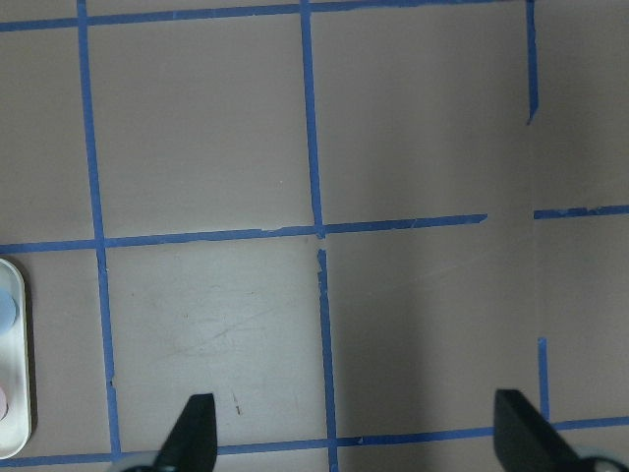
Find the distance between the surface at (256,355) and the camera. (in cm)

50.9 cm

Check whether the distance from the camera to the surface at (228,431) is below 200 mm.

No

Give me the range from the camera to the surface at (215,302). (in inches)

19.9 in

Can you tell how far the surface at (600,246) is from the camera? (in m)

0.509 m

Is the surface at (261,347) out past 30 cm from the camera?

Yes

